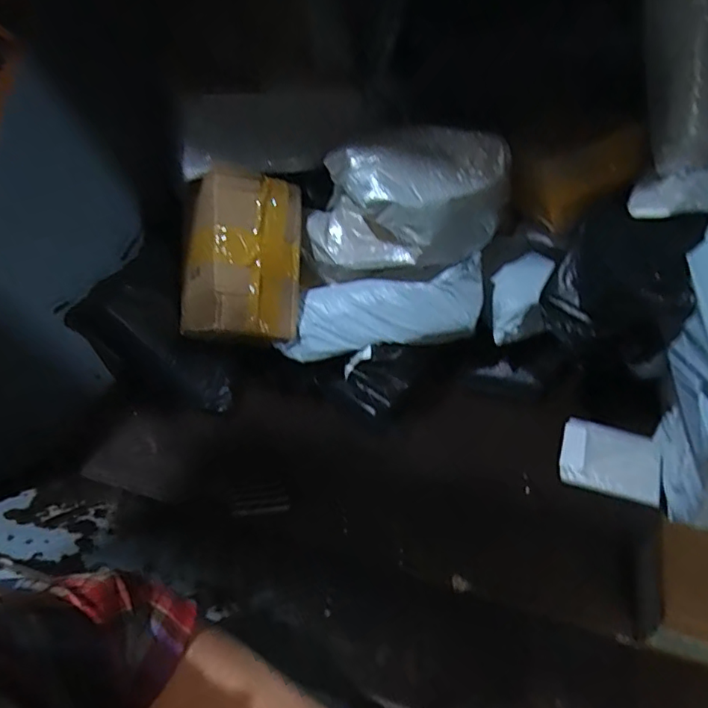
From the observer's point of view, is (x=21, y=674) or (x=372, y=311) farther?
(x=372, y=311)

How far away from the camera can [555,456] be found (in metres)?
0.81

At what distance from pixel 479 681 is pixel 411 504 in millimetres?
234

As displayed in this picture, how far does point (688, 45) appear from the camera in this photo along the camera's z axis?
571 mm

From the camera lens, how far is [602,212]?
0.65 meters

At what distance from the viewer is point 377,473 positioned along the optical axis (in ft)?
2.56

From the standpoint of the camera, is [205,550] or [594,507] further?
[594,507]

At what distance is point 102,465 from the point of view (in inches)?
31.82

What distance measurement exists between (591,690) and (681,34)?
2.174 ft

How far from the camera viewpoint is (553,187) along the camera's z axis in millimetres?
700

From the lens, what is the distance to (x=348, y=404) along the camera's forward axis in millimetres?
829

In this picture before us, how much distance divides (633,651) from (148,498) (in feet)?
2.05

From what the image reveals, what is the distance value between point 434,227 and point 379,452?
0.32m

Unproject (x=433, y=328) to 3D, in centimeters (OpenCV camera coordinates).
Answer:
(11.1, -3.6, 78.3)

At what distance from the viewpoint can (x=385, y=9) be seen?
83.5 cm

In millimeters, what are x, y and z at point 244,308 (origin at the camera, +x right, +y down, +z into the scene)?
(-149, -63, 762)

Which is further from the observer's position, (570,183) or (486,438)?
(486,438)

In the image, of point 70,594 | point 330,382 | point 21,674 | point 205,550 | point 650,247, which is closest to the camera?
point 21,674

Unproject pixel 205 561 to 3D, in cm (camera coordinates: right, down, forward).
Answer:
(-17.4, 24.4, 65.5)

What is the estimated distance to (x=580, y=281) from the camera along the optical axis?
653 mm

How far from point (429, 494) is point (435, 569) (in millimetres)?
107

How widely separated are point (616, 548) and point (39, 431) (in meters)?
0.90

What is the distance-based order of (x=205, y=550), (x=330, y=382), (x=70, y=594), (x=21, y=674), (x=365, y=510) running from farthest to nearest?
(x=330, y=382)
(x=365, y=510)
(x=205, y=550)
(x=70, y=594)
(x=21, y=674)
